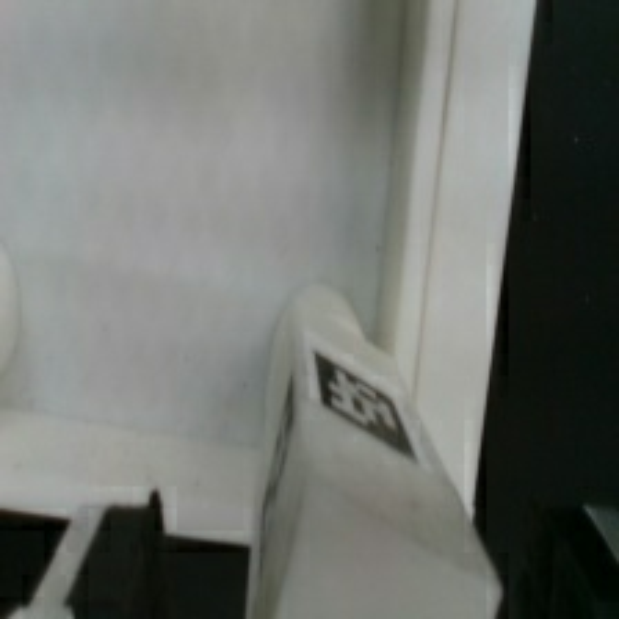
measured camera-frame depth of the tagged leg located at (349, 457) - 0.07 m
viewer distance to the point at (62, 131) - 0.14 m
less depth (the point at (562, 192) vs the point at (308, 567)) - the point at (308, 567)
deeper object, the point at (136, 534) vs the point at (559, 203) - the point at (559, 203)
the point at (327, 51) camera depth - 0.14 m
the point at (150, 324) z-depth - 0.15 m
